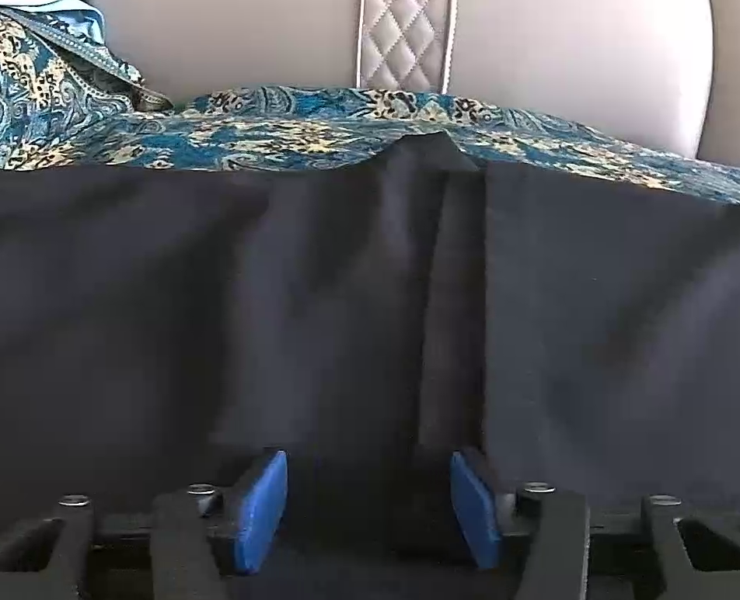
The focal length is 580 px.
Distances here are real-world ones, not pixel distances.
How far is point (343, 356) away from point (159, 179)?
5.80 inches

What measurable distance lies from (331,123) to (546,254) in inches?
10.87

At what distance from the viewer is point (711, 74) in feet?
1.695

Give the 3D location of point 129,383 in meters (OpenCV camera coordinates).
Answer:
(-0.081, 0.028, 0.184)

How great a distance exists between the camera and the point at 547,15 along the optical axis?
49.2cm

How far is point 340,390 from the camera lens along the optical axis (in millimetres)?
188

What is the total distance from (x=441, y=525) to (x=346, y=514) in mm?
27

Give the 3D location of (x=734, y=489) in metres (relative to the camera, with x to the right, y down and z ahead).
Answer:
(0.117, 0.059, 0.152)

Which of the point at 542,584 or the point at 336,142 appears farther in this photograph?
the point at 336,142

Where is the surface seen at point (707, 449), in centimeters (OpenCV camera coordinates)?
(11.1, 4.8, 16.4)

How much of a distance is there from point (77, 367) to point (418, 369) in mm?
120

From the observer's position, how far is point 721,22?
50.0 cm

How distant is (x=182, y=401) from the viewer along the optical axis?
0.180 meters

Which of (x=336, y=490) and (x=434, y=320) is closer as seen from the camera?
(x=336, y=490)

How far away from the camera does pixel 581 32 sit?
0.497 meters

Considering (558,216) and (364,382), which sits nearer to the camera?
(364,382)

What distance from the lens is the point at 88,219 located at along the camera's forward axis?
24.7 centimetres

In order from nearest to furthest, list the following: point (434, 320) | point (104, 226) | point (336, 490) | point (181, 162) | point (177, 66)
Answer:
point (336, 490), point (434, 320), point (104, 226), point (181, 162), point (177, 66)

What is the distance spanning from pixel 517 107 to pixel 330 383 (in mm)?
426

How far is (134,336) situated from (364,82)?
40.0 centimetres

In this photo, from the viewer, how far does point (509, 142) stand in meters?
0.413

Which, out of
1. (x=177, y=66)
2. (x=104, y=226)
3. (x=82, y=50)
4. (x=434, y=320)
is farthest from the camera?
(x=177, y=66)

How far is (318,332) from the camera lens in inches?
8.14
